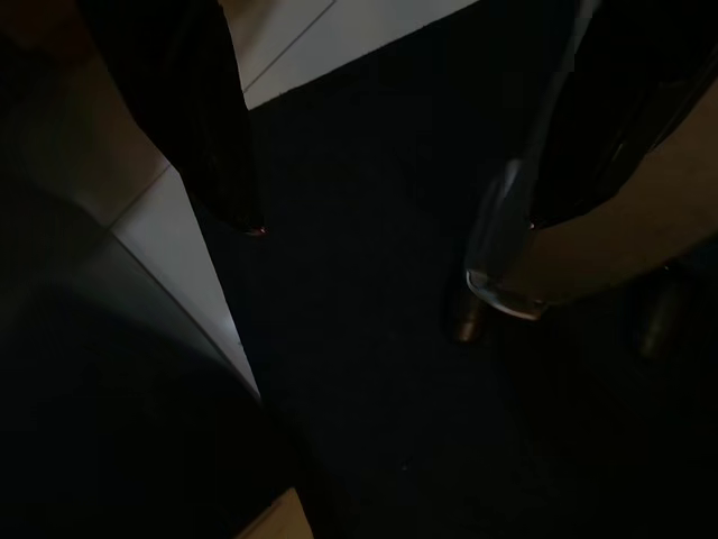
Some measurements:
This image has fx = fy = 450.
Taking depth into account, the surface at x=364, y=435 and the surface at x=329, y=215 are 35 cm apart.
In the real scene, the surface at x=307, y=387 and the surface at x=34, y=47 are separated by 81 cm, point to point.
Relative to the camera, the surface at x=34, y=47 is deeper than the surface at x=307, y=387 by 15 cm.
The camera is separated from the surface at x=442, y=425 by 62 cm.
